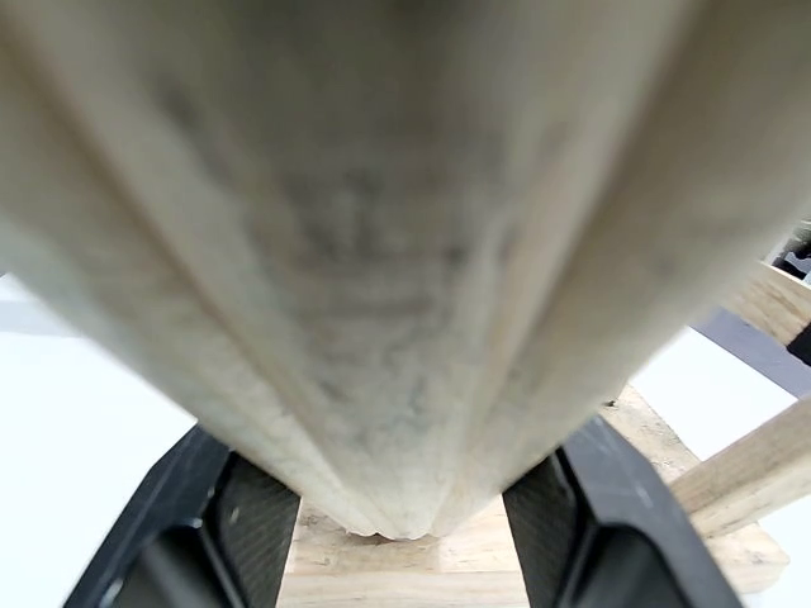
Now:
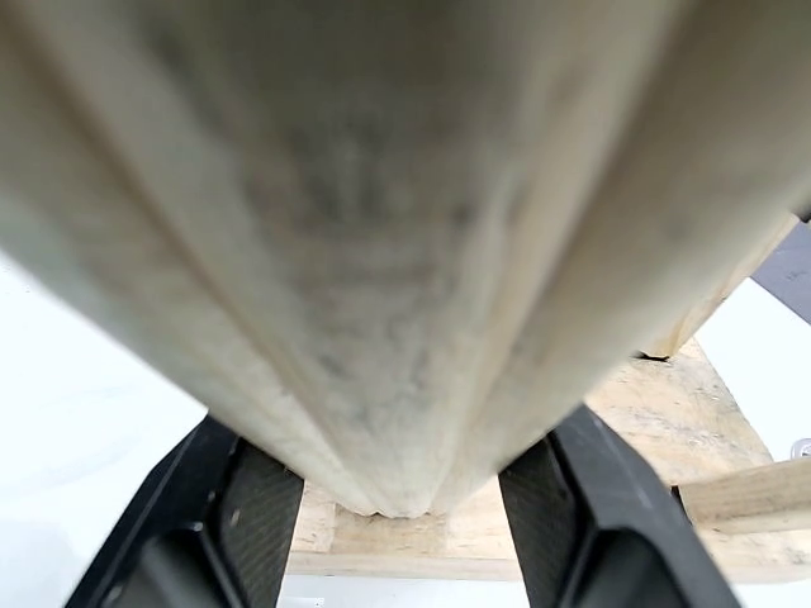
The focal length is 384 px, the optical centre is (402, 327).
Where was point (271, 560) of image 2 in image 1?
on the gripper
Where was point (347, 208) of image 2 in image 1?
moved
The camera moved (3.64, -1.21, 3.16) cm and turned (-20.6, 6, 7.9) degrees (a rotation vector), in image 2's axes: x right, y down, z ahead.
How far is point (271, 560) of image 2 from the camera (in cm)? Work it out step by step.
Same point in image 1: it moves with the camera, so can't triangulate
Depth by eye ≈ 7.2 cm
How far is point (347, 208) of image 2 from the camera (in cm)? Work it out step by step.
Same point in image 1: it moved, so can't triangulate
Depth by eye ≈ 3.5 cm
